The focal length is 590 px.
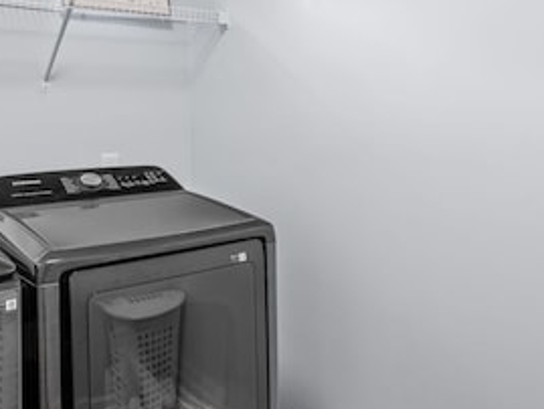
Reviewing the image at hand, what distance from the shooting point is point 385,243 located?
6.31 ft

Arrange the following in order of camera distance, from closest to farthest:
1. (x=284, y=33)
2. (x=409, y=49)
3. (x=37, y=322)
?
(x=37, y=322) → (x=409, y=49) → (x=284, y=33)

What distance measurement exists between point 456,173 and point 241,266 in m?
0.68

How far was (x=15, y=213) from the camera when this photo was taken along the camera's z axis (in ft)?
5.78

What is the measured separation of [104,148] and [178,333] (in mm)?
1137

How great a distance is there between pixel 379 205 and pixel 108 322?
90 centimetres

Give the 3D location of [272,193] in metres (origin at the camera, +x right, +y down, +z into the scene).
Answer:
(0.00, -0.05, 2.35)

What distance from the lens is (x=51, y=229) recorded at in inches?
63.3

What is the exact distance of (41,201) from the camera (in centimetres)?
193

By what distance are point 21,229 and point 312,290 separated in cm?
105

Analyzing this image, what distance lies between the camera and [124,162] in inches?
101

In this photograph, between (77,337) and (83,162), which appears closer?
(77,337)

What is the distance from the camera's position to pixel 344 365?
2.13 m

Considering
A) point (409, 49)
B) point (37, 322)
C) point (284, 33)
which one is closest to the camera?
point (37, 322)

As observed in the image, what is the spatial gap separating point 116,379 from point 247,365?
0.39m

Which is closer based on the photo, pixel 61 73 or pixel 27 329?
pixel 27 329

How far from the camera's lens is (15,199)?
190 cm

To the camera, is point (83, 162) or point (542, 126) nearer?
point (542, 126)

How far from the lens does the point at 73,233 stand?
1.58 metres

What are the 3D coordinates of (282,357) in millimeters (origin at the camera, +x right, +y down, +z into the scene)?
(44, 593, 2452)

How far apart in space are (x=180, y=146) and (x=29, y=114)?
69 centimetres

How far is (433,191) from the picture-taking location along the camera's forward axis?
1753 millimetres

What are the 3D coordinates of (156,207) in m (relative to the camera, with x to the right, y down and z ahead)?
(-0.36, 0.00, 1.88)
